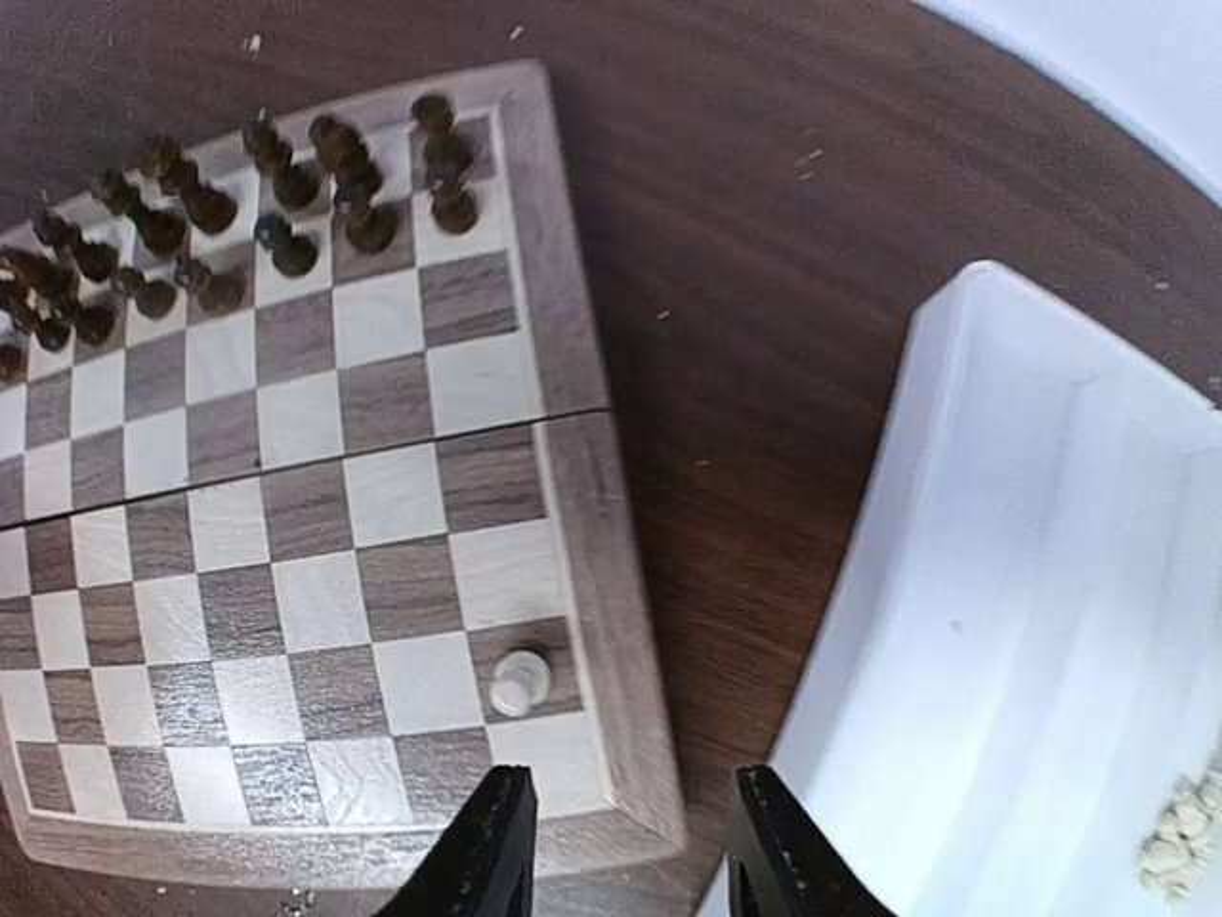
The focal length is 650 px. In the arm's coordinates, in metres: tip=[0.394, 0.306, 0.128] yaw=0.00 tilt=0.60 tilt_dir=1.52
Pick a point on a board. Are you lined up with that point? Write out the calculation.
Board: at (291, 514)
Going straight down, the gripper lands at: (619, 696)
Error right in the image ~ -0.104 m
Error up in the image ~ 0.055 m
Image right, in the arm's axes = (cos(yaw), sin(yaw)) = (cos(0.00), sin(0.00)) = (1.000, 0.000)
Image up, in the arm's axes = (-sin(yaw), cos(yaw)) = (0.000, 1.000)
Move = error right * image right + error up * image up = -0.104 * (1.000, 0.000) + 0.055 * (0.000, 1.000) = (-0.104, 0.055) m
Goal = tip + move = (0.394, 0.306) + (-0.104, 0.055) = (0.290, 0.361) m
Distance to move = sqrt((-0.104)**2 + 0.055**2) = 0.118 m
Lined up (within 0.02 m)? 0.118 >= 0.02, so no
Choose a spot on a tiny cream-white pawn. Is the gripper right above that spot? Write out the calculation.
Tiny cream-white pawn: at (520, 688)
Going straight down, the gripper lands at: (619, 696)
Error right in the image ~ -0.028 m
Error up in the image ~ 0.005 m
Image right, in the arm's axes = (cos(yaw), sin(yaw)) = (cos(0.00), sin(0.00)) = (1.000, 0.000)
Image up, in the arm's axes = (-sin(yaw), cos(yaw)) = (0.000, 1.000)
Move = error right * image right + error up * image up = -0.028 * (1.000, 0.000) + 0.005 * (0.000, 1.000) = (-0.028, 0.005) m
Goal = tip + move = (0.394, 0.306) + (-0.028, 0.005) = (0.366, 0.311) m
Distance to move = sqrt((-0.028)**2 + 0.005**2) = 0.028 m
Lined up (within 0.02 m)? 0.028 >= 0.02, so no
